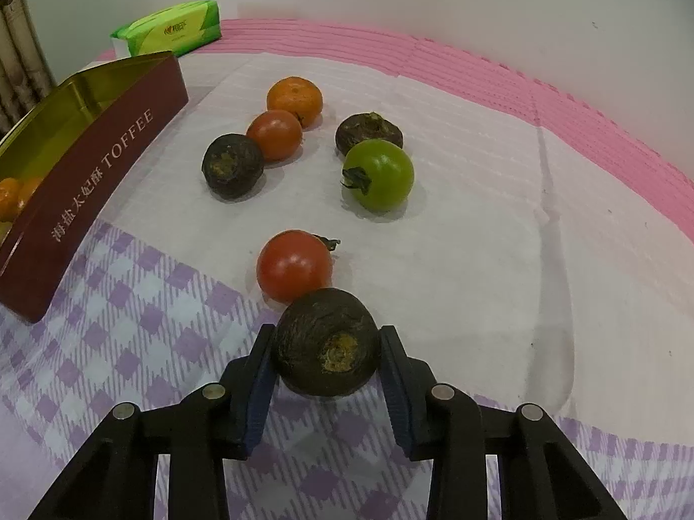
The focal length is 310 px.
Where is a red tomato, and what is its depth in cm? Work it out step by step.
Pixel: (294, 267)
Opposite edges: (257, 260), (331, 274)
Size in pixels = √((331 − 257)² + (274 − 260)²) = 75 px
Physical size ≈ 3.1 cm
Distance = focal length × physical size ÷ size in pixels = 310 × 3.1 ÷ 75 = 12.8 cm
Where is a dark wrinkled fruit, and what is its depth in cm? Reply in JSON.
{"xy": [325, 342], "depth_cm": 10.1}
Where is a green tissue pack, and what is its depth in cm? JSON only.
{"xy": [170, 31], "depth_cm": 27.4}
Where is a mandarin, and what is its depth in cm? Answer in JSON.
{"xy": [294, 100], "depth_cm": 18.5}
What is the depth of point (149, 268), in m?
0.144
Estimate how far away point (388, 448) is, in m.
0.103
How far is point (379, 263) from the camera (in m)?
0.148
